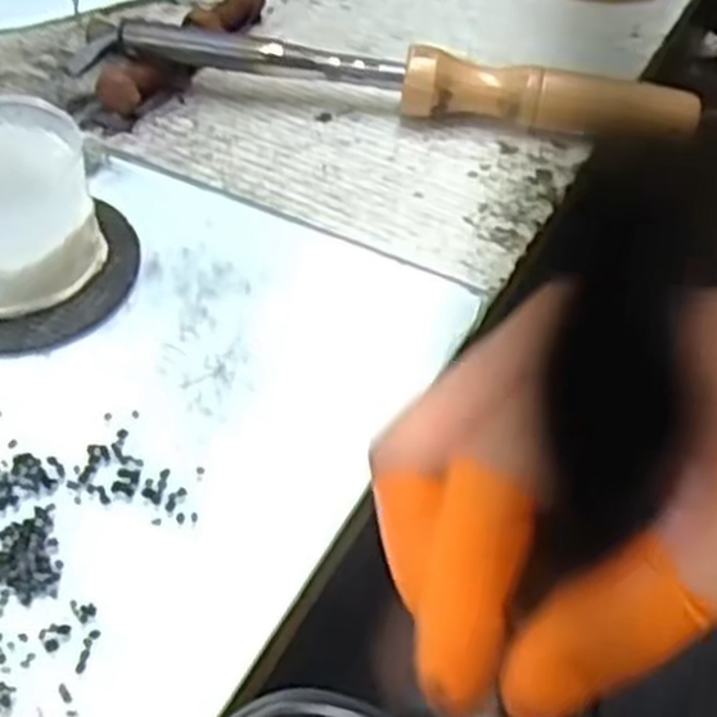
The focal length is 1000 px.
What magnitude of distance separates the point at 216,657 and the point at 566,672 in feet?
0.341

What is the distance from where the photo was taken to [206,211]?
1.278ft

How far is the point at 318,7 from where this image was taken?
0.510 metres

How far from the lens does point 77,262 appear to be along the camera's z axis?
353 millimetres

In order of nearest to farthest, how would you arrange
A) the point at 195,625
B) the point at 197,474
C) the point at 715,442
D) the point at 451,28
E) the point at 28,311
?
the point at 715,442 < the point at 195,625 < the point at 197,474 < the point at 28,311 < the point at 451,28

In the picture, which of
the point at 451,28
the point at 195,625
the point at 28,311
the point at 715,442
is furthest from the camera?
the point at 451,28

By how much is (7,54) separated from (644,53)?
31.0cm

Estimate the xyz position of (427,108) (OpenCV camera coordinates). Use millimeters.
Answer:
(30, -108, 431)

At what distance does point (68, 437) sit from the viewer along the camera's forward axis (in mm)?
318

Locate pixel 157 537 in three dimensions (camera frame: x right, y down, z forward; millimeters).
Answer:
(-59, 53, 296)

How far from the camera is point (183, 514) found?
11.82 inches

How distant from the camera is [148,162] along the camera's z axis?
0.420 m

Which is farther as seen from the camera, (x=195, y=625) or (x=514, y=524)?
(x=195, y=625)

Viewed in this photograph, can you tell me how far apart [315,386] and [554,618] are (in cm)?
14.3

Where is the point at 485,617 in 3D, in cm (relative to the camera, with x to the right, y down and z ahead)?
(2.7, 5.5, 21.2)

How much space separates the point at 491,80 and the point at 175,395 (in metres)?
0.202

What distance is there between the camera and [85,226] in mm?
353

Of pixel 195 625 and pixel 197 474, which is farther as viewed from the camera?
pixel 197 474

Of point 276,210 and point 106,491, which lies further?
point 276,210

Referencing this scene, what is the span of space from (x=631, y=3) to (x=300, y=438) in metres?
0.326

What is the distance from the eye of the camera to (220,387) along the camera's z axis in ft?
1.095

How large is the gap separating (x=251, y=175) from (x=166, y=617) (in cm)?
20.5

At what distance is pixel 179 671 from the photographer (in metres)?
0.271
